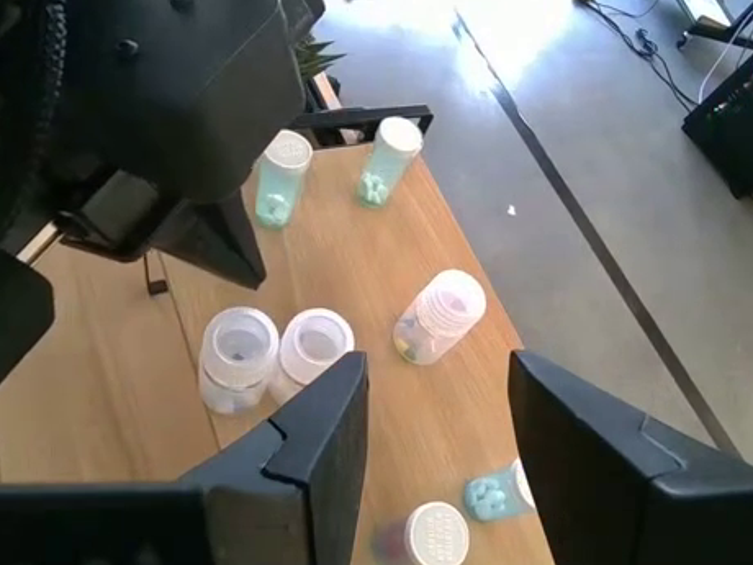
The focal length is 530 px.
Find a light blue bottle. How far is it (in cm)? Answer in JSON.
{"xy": [496, 493], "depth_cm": 27.9}
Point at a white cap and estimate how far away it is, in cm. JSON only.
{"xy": [436, 528], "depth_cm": 21.3}
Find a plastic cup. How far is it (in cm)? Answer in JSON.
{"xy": [285, 158], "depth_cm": 28.0}
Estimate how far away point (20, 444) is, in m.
0.354
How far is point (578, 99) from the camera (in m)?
2.363
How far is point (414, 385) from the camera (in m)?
0.313
